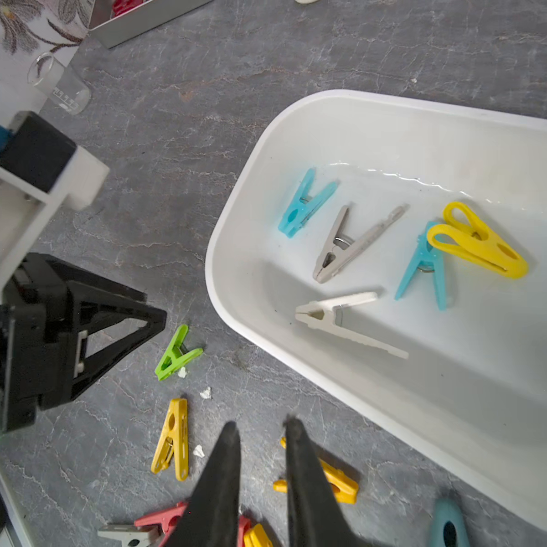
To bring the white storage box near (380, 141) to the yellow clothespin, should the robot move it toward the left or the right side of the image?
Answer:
Right.
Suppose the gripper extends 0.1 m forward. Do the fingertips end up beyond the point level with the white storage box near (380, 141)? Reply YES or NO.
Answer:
NO.
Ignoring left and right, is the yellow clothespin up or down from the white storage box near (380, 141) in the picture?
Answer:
Down.
